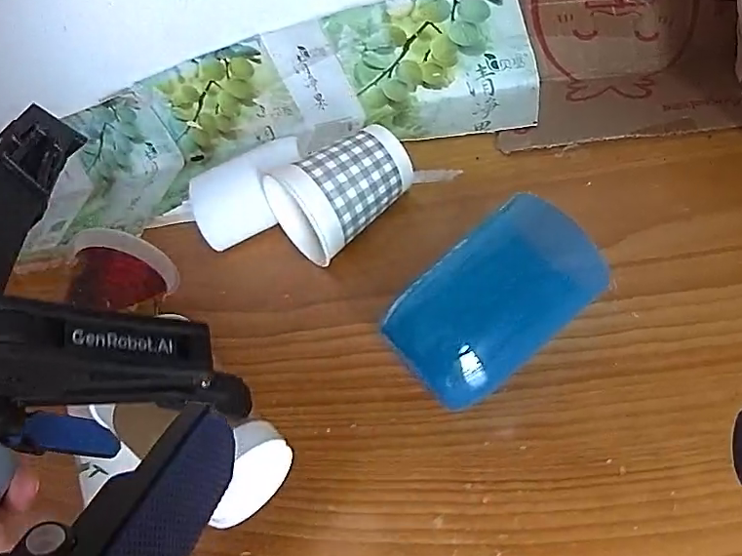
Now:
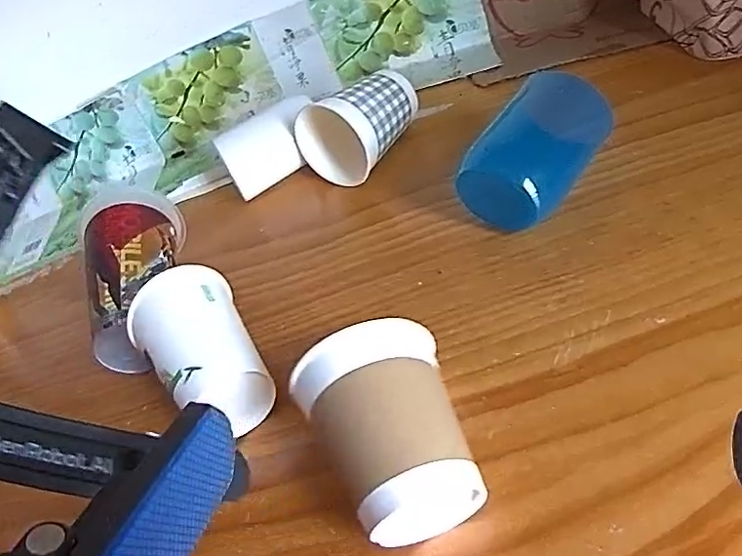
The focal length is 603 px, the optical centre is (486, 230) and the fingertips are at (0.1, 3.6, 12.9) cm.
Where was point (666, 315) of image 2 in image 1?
out of view
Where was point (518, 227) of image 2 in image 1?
[447, 398]
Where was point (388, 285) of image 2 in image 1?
[298, 420]
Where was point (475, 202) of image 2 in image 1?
[401, 357]
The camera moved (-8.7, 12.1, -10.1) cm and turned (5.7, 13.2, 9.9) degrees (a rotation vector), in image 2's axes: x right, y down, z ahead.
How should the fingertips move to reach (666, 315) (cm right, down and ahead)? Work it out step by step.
Match in image 1: out of view, so can't triangulate
Depth by eye ≈ 30.7 cm
Right of the camera ≈ 9.6 cm
Down from the camera ≈ 4.5 cm
From the fingertips = (right, down, depth) − fingertips = (9.6, 4.5, 30.7) − (0.1, 3.6, 12.9) = (9.5, 0.9, 17.8) cm
Between the fingers? no
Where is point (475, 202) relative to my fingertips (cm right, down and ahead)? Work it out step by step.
Match in image 1: (401, 357)
Lens distortion: small
Corrected for the turn = (401, 357) rotated by (-5.7, -13.2, -9.9) degrees = (279, 457)
Shift in y = 457 − 202 = 255 px
Pixels from centre = 457 − 230 = 227 px
Depth = (focal length × move down − pixels from centre × move ahead) ÷ shift = (603 × 12.1 − 227 × (-10.1)) ÷ 255 = (7296.3 − (-2292.7)) ÷ 255 = 9589 ÷ 255 = 37.6 cm
Right of the camera = (x − centre x) × depth ÷ focal length = (475 − 486) × 37.6 ÷ 603 = -0.7 cm
Down from the camera = (y − centre y) × depth ÷ focal length = (202 − 230) × 37.6 ÷ 603 = -1.7 cm
From the fingertips = (right, down, depth) − fingertips = (-0.7, -1.7, 37.6) − (0.1, 3.6, 12.9) = (-0.8, -5.3, 24.7) cm
Between the fingers? no
